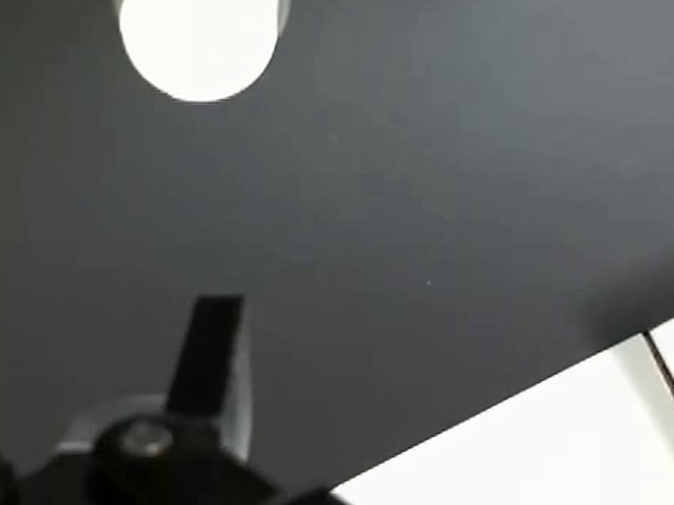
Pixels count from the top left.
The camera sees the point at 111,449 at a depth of 11 centimeters.
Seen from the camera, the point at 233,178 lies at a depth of 43 centimeters.
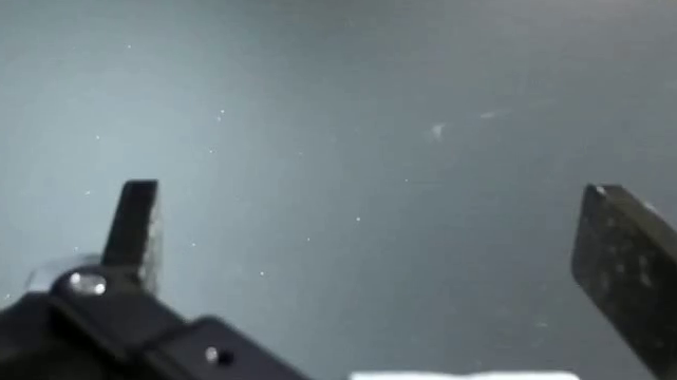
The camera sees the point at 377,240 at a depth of 51 centimeters.
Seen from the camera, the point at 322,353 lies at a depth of 53 centimeters.
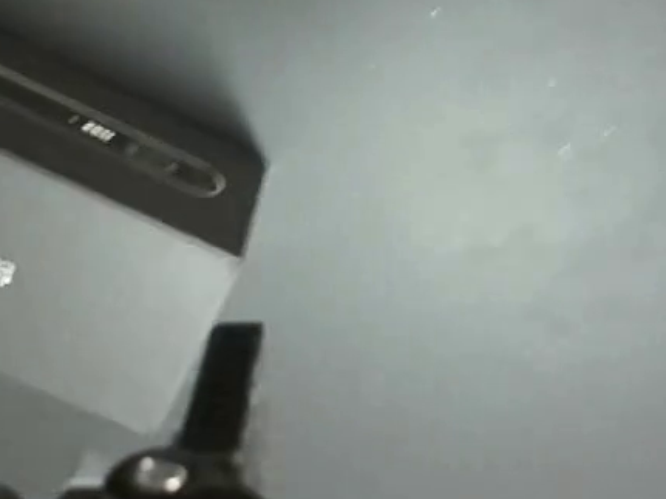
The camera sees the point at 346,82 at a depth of 44 centimeters.
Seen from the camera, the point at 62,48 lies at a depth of 44 centimeters.
